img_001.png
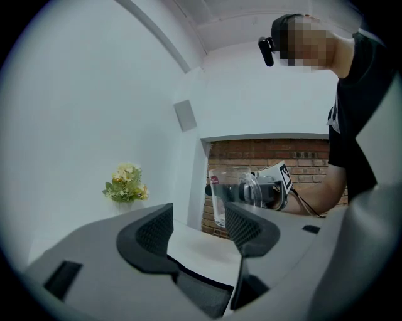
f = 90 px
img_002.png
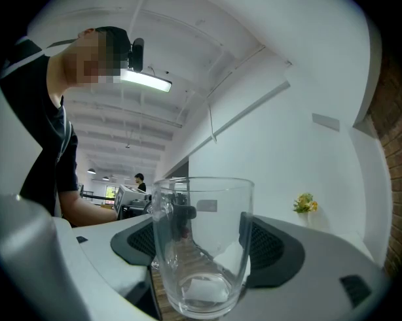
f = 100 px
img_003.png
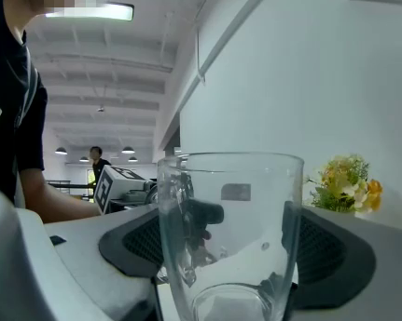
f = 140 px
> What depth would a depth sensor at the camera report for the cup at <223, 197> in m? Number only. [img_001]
0.141
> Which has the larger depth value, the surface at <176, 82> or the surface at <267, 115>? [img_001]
surface at <176, 82>
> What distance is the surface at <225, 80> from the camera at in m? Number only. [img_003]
0.920
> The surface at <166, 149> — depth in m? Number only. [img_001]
0.644
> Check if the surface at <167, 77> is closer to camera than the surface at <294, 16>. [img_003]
no
